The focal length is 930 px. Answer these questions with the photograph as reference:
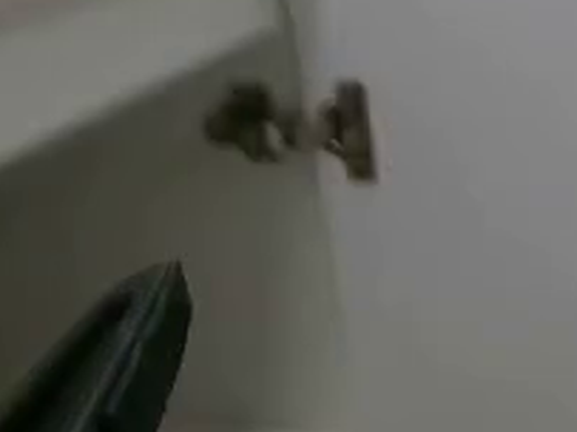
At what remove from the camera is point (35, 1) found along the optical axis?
1.257ft

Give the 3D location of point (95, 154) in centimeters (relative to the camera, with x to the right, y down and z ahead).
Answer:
(-12.6, -3.9, 67.8)

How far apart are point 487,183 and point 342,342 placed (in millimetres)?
162

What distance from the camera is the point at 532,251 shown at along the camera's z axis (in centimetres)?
57.8

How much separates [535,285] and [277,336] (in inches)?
7.69

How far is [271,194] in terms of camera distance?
628 mm

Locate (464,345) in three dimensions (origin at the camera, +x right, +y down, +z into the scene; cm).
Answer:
(12.0, 8.8, 62.1)

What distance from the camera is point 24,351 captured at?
2.597 feet

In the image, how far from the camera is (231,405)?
0.724 m

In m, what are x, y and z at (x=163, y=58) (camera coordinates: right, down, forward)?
(-0.054, -0.071, 0.463)

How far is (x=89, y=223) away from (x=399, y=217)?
0.235 m

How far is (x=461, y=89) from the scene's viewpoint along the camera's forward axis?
1.823 ft

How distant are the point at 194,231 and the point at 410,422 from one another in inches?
7.99

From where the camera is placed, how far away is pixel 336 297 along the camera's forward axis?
64.1cm

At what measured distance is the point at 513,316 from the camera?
1.972 feet

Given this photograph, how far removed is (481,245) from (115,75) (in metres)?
0.262

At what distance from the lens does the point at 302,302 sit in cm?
65.5
